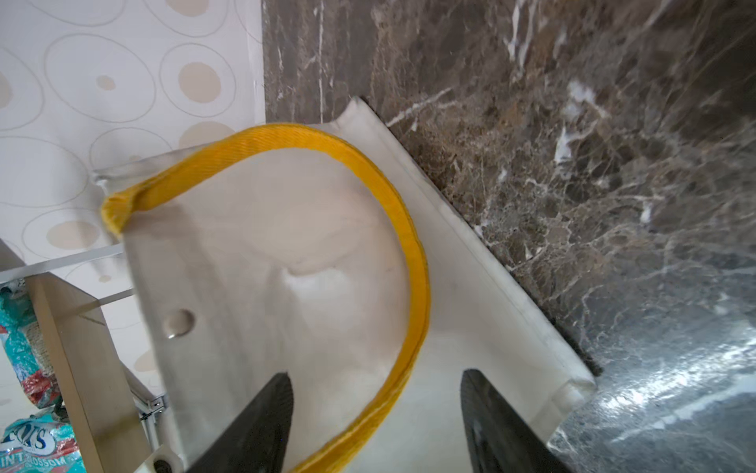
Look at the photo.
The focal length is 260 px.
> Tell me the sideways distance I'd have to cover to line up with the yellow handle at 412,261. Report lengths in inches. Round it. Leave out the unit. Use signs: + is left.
-1
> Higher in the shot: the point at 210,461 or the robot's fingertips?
the robot's fingertips
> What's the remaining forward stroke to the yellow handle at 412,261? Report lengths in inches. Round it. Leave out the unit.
4
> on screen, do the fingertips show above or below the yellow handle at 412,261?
below
